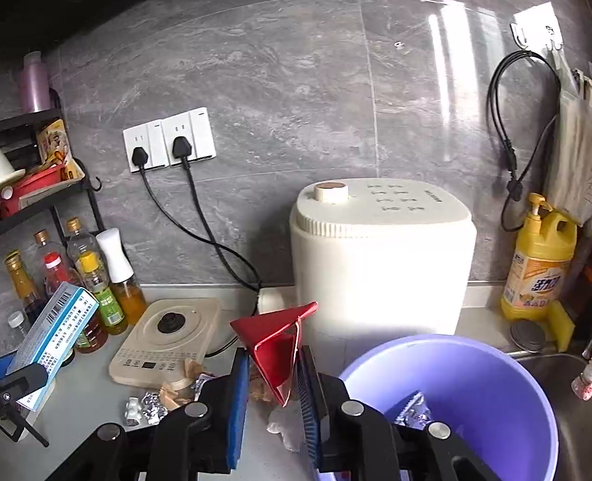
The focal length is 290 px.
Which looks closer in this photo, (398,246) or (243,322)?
(243,322)

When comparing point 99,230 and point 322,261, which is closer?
point 322,261

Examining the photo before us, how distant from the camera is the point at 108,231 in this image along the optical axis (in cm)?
47.8

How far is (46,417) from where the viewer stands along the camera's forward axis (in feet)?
0.942

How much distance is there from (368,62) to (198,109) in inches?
10.77

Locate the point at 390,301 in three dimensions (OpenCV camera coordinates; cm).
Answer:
(8.9, 5.4, 25.7)

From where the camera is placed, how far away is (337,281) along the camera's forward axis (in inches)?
10.29

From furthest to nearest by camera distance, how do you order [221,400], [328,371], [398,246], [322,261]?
1. [328,371]
2. [322,261]
3. [398,246]
4. [221,400]

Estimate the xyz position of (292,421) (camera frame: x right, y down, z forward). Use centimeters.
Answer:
(-0.1, 21.9, 30.5)

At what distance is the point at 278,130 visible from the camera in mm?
432

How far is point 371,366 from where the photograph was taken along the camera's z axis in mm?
216

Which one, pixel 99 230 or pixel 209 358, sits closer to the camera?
pixel 209 358

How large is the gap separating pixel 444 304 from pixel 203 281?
45.6 centimetres

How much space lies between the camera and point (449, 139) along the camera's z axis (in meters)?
0.401

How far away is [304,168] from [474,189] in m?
0.293

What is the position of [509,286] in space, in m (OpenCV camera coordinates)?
(0.403, 0.068, 0.432)

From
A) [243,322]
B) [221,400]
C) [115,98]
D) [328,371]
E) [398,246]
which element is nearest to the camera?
[221,400]

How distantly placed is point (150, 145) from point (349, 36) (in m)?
0.374

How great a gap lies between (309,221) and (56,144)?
55.8cm

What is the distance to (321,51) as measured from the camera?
0.373 metres

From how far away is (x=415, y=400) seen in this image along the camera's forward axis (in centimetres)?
24.0

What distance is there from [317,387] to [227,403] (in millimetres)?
29

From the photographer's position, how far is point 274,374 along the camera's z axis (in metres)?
0.108
